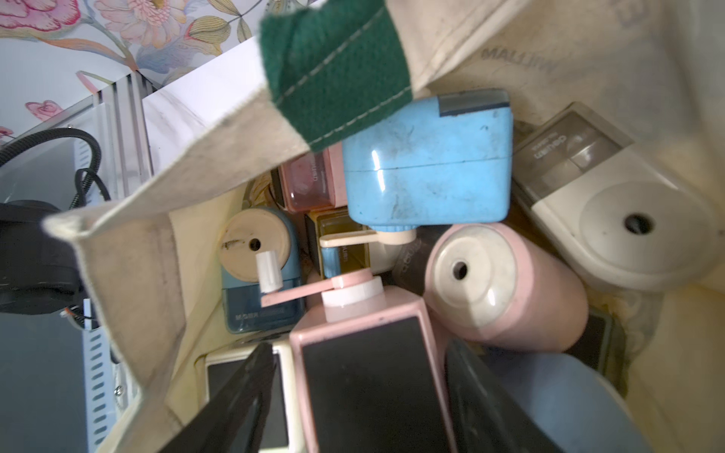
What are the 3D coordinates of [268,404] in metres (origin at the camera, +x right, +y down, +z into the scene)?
(-0.030, 0.062, 0.090)

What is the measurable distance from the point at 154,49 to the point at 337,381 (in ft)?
1.836

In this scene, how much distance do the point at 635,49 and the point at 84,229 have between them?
20.7cm

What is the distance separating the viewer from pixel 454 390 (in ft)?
0.275

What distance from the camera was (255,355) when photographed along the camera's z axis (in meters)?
0.086

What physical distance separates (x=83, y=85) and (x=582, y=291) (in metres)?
0.691

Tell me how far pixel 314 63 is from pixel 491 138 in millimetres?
84

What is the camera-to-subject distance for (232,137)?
72 millimetres

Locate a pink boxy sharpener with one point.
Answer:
[372,392]

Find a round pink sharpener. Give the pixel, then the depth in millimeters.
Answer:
(502, 290), 108 millimeters

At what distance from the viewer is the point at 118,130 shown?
0.406 m

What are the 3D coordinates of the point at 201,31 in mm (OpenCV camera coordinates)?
(-249, -283, 414)

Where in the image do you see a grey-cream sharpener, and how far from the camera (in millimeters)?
(611,204), 103 millimeters

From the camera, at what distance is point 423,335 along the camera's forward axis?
0.085 meters

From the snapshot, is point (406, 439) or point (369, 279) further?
point (369, 279)

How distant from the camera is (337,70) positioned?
0.066 meters

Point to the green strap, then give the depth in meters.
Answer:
(333,71), 0.066 meters

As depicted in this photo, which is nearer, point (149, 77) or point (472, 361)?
point (472, 361)

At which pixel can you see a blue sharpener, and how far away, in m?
(428, 168), 0.121 m

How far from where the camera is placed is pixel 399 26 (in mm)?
63

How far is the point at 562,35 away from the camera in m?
0.107
